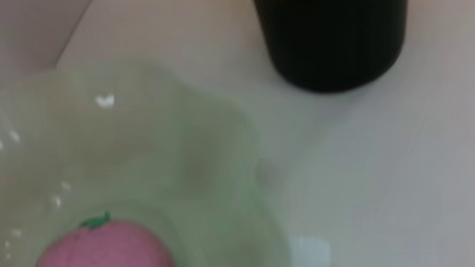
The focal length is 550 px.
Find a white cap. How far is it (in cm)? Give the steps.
Position in the image: (310, 251)
Edges: (291, 257), (330, 257)
Size in the image = 330 - 291 = 39 px
Actual size ≈ 2.0 cm
Depth = focal length * actual size / size in the image = 550 * 2.0 / 39 = 28.2 cm
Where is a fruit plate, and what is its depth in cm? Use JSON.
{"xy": [64, 147], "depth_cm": 31.8}
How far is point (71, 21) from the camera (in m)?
0.373
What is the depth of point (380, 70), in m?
0.304
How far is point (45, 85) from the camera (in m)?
0.302
